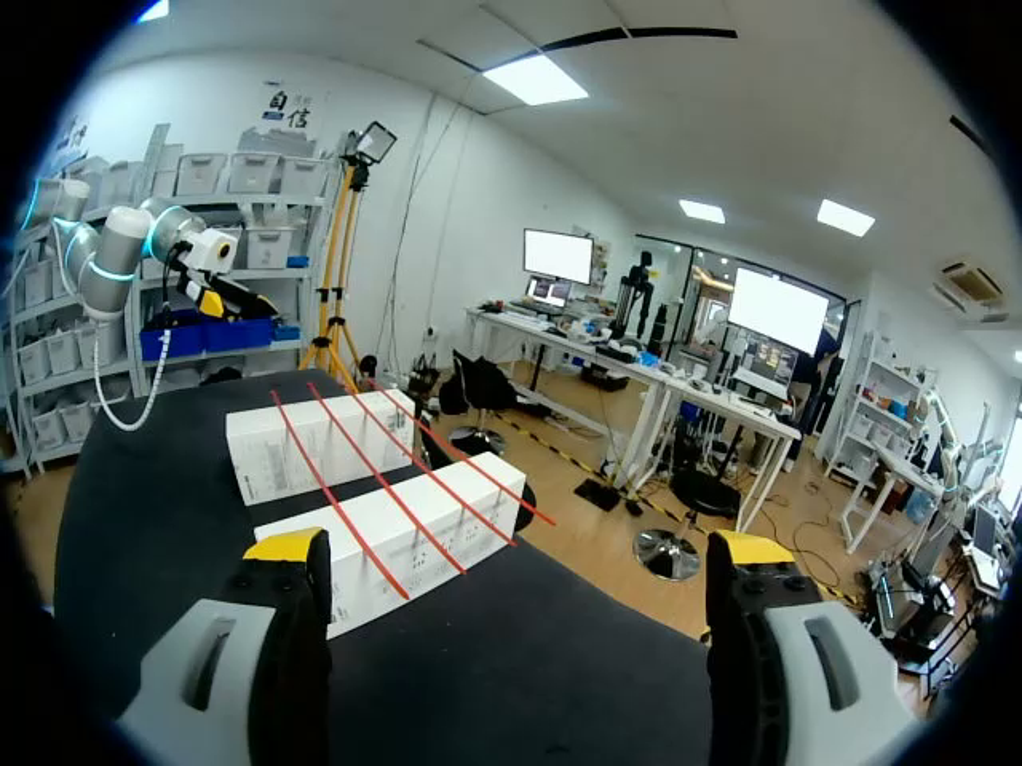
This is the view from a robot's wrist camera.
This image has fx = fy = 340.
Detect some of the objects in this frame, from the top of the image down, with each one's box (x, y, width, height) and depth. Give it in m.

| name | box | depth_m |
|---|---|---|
| white storage bin | [281, 156, 46, 40] | 1.290 |
| white storage bin | [246, 227, 48, 43] | 1.300 |
| computer monitor | [524, 228, 70, 58] | 2.421 |
| black office chair | [441, 351, 75, 104] | 1.891 |
| white cardboard box | [225, 389, 189, 117] | 0.331 |
| white cardboard box | [256, 453, 269, 185] | 0.229 |

